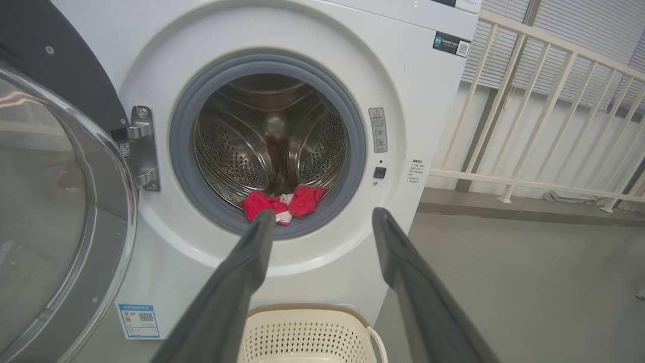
I'd like the distance from the camera to the spot at (161,102). In m, please. Reply in plain English.
Answer: The range from the camera to the spot at (161,102) is 0.359 m.
Compute the depth of the spot at (578,152) in camera coordinates. In m, please. Reply in plain English.
Answer: The camera is separated from the spot at (578,152) by 1.525 m.
Is the spot at (556,16) more in the foreground than the spot at (262,99)?
Answer: No.
